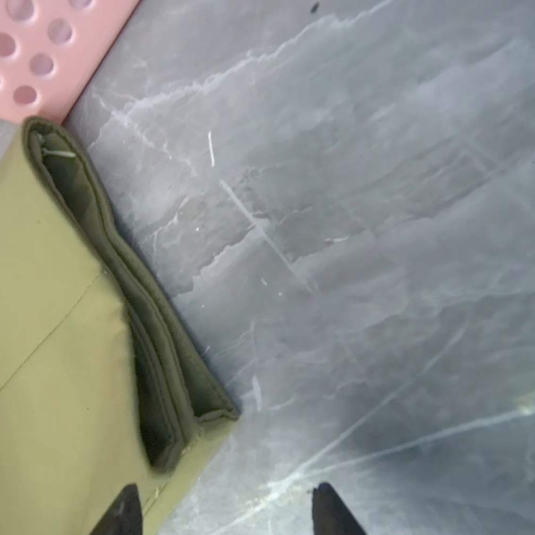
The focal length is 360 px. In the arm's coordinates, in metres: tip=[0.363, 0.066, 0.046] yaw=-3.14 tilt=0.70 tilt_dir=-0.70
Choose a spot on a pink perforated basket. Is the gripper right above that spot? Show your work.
Pink perforated basket: at (3, 53)
Going straight down, the gripper lands at: (274, 452)
Error right in the image ~ -0.091 m
Error up in the image ~ 0.133 m
Image right, in the arm's axes = (cos(yaw), sin(yaw)) = (cos(-3.14), sin(-3.14)) = (-1.000, -0.002)
Image up, in the arm's axes = (-sin(yaw), cos(yaw)) = (0.002, -1.000)
Move = error right * image right + error up * image up = -0.091 * (-1.000, -0.002) + 0.133 * (0.002, -1.000) = (0.091, -0.133) m
New position = tip + move = (0.363, 0.066) + (0.091, -0.133) = (0.454, -0.067) m
Distance to move = sqrt(0.091**2 + (-0.133)**2) = 0.161 m
Lined up (within 0.02 m)? 0.161 >= 0.02, so no
